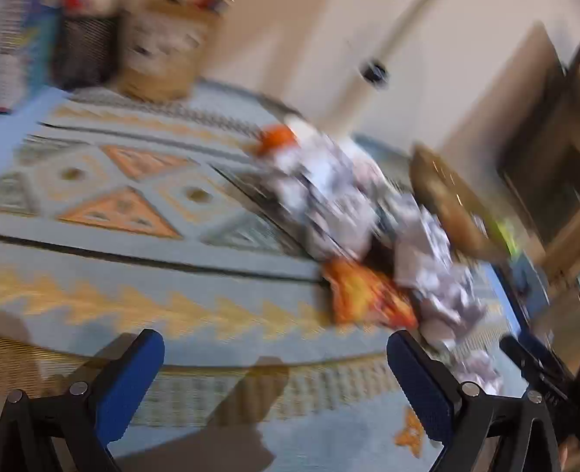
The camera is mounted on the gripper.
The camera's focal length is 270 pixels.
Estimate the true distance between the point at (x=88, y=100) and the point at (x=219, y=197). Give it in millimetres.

202 millimetres

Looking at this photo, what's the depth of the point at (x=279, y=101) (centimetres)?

36.4 centimetres

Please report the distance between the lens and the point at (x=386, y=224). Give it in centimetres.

20.4 centimetres

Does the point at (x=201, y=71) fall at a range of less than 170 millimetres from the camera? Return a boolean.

false

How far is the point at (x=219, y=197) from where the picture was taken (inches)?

7.7 inches

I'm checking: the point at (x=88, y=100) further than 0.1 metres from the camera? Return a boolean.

true

